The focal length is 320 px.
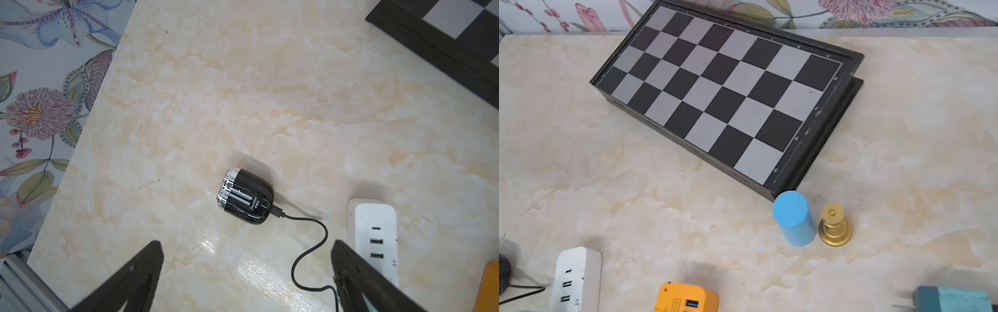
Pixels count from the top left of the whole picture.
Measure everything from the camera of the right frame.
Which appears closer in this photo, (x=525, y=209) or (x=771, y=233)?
(x=771, y=233)

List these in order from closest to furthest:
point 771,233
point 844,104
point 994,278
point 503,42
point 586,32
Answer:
1. point 994,278
2. point 771,233
3. point 844,104
4. point 586,32
5. point 503,42

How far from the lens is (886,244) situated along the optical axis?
276mm

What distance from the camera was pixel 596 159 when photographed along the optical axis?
0.431 metres

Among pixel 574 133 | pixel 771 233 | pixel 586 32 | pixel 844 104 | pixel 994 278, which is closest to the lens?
pixel 994 278

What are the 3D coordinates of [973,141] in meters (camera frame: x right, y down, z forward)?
(0.201, -0.011, 0.298)

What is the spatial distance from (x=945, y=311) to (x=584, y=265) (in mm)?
332

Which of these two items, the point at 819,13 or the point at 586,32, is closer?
the point at 819,13

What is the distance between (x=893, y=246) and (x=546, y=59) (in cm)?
61.8

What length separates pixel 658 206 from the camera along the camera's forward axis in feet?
1.200

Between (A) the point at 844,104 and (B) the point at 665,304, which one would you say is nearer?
(B) the point at 665,304

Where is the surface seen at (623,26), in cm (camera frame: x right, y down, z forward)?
(-21.2, -20.0, 56.5)

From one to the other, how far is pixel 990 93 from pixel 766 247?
0.819 feet

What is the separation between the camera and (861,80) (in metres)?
0.359

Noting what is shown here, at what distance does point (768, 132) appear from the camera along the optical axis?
32.1 cm

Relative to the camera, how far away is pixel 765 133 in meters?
0.321

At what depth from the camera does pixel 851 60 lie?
33.2 cm

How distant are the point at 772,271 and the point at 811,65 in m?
0.198

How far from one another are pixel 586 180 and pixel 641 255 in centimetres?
14.3

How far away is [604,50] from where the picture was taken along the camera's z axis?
1.777ft

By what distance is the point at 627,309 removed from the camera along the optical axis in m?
0.317

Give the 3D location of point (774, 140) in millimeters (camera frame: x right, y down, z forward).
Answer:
(24, -13, 315)

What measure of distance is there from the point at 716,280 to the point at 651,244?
0.089 m
